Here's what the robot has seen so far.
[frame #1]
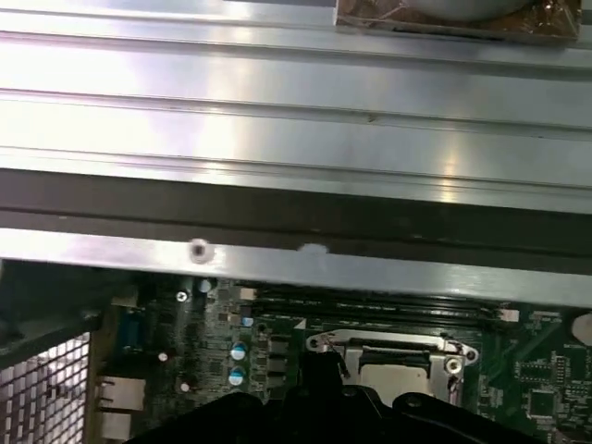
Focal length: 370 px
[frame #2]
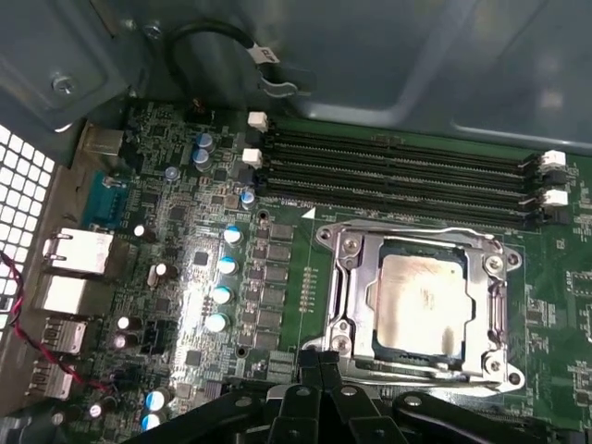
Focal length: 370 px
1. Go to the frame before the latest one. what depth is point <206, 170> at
25.0 centimetres.
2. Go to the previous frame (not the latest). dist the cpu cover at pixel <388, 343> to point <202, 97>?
20.0 centimetres.
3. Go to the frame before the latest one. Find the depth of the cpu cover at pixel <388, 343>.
21.8 centimetres.
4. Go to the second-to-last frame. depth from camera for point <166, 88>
25.0 centimetres.
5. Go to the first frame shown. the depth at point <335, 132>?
25.0 centimetres.
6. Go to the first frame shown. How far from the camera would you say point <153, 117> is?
25.0 centimetres.
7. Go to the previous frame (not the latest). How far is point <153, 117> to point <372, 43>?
15.8 centimetres.
